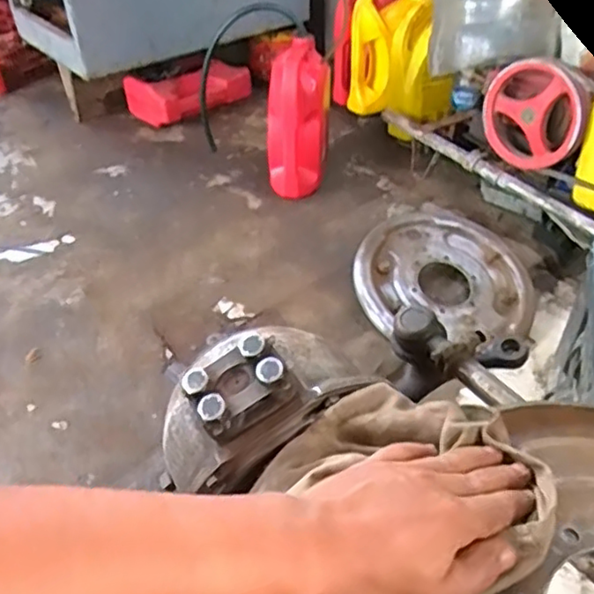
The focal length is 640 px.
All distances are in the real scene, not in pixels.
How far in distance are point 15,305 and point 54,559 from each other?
0.90m

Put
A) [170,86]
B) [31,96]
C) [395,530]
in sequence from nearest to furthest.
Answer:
[395,530] < [170,86] < [31,96]

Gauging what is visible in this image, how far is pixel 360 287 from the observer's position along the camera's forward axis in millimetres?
1034

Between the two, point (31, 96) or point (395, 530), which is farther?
point (31, 96)

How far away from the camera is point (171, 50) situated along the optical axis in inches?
54.35

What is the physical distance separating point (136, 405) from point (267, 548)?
642 millimetres

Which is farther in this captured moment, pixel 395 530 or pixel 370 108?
pixel 370 108

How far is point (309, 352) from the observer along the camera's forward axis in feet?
1.60

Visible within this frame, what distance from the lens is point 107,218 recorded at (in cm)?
127.5

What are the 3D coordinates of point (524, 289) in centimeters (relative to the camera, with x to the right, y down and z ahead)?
(36.8, -1.2, 103.8)

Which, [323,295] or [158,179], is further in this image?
[158,179]

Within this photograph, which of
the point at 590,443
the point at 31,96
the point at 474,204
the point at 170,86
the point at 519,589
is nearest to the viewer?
the point at 519,589

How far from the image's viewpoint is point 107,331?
102.2cm

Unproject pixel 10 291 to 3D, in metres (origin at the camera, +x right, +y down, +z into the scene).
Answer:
(-0.494, -0.010, 1.107)

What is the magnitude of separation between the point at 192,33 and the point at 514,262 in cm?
82.5

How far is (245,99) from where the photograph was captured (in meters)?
1.54

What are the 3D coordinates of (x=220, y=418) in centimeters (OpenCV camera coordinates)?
(-4.9, 7.8, 41.5)

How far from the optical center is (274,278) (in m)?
1.12

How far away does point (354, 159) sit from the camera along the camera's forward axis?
4.549 ft

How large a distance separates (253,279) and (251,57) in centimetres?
67.8

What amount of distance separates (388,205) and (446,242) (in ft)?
0.69

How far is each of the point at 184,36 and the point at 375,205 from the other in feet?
1.80

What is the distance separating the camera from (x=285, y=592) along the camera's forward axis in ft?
0.99
